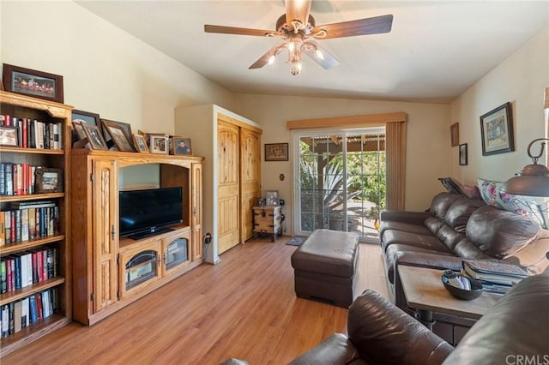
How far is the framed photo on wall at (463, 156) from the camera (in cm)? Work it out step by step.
Edges: (463, 143), (463, 166)
Physical size: about 32.4 cm
Size in the image = 166 - 143 = 23 px
Focal length: about 240 px
Distance = focal length * physical size / size in the image = 240 * 32.4 / 23 = 338.1 cm
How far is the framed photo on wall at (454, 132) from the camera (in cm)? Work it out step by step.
Edges: (454, 122), (455, 146)
Physical size: about 36.8 cm
Size in the image = sqrt((455 - 454)^2 + (146 - 122)^2) = 24 px
Distance = focal length * physical size / size in the image = 240 * 36.8 / 24 = 368.0 cm
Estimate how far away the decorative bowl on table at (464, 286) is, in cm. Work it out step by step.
Edges: (441, 277), (482, 292)
Physical size: about 22.5 cm
Size in the image = sqrt((482 - 441)^2 + (292 - 277)^2) = 44 px
Distance = focal length * physical size / size in the image = 240 * 22.5 / 44 = 122.7 cm
